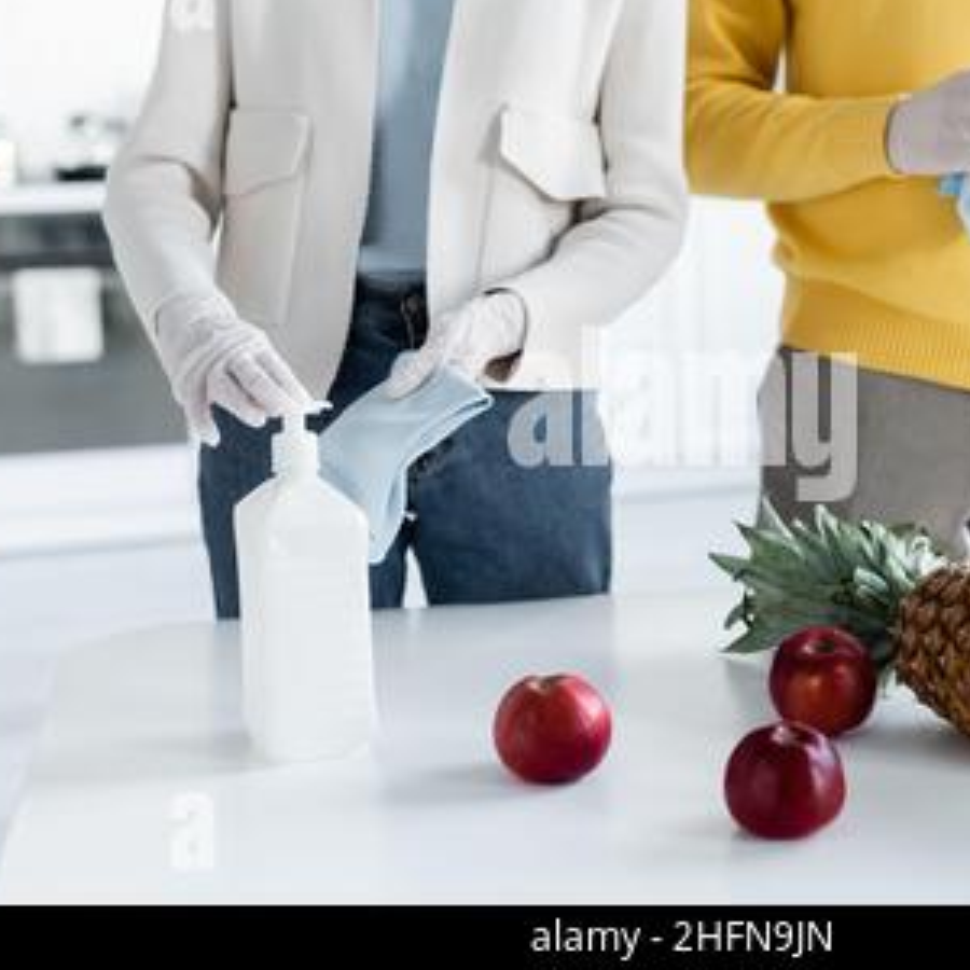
how long the spray bottle at [305, 609] in real life
A rough figure will do.
=> Estimated 0.2 m.
What's the depth to the red apple at [784, 780]? A rough figure will do.
=> I'd estimate 2.0 m.
Could a parallel gripper set to 0.05 m close around the spray bottle at [305, 609]?
=> No.
